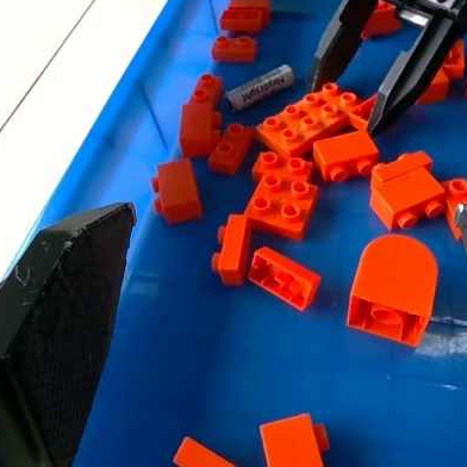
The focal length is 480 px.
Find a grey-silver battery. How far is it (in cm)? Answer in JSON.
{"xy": [279, 79], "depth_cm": 28.9}
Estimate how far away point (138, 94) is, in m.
0.231
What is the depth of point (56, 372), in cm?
6.5
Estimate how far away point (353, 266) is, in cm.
21.7
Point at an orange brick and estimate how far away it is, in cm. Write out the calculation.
Pixel: (225, 160)
Edge pixels: (218, 172), (244, 126)
Apparent span = √((244 − 218)² + (172 − 126)²) = 53 px
True span ≈ 3.0 cm
Distance = focal length × true span / apparent span = 480 × 3.0 / 53 = 27.2 cm
